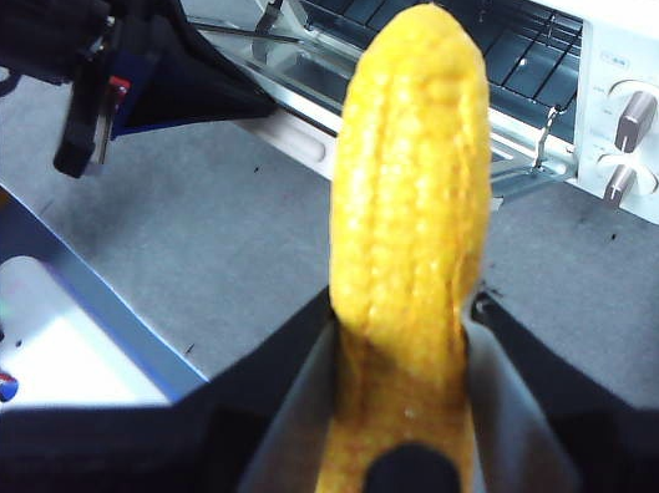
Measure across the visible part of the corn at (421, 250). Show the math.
True size ≈ 3.0 cm
Edge pixels: (332, 246), (481, 253)
Apparent size = sqrt((481 - 332)^2 + (253 - 246)^2) = 149 px
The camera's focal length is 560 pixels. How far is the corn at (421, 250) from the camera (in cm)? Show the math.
Depth = focal length * true size / apparent size = 560 * 3.0 / 149 = 11.3 cm
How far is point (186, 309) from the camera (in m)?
0.454
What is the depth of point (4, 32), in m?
0.271
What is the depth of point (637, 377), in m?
0.365
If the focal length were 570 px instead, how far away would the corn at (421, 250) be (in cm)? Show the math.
Depth = focal length * true size / apparent size = 570 * 3.0 / 149 = 11.5 cm
